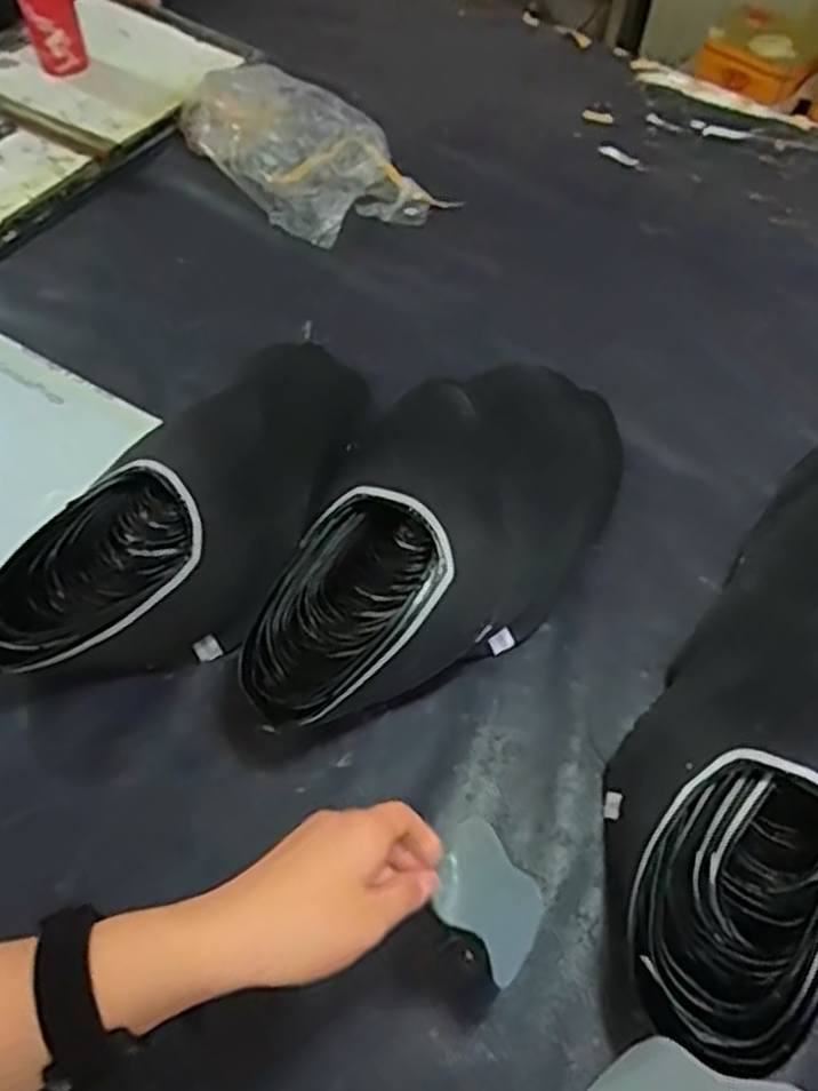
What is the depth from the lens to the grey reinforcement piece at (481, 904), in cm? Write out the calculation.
Opposite edges: (447, 847), (532, 949)
Physical size across the line of sight ≈ 7.1 cm
Size in the image = √((532 − 447)² + (949 − 847)²) = 133 px
Focal length ≈ 840 px
Depth = focal length × physical size / size in the image = 840 × 7.1 / 133 = 44.8 cm
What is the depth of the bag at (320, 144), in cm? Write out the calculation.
Opposite edges: (242, 64), (420, 225)
Physical size across the line of sight ≈ 26.0 cm
Size in the image = √((420 − 242)² + (225 − 64)²) = 240 px
Depth = focal length × physical size / size in the image = 840 × 26.0 / 240 = 91.0 cm
